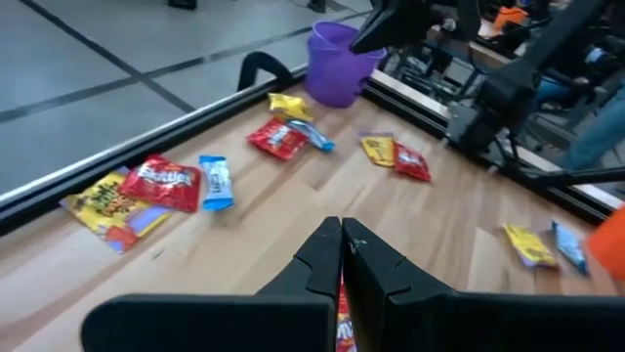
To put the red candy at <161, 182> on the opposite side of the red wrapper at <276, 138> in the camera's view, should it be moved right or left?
right
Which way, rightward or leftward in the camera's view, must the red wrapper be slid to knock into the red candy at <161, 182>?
leftward
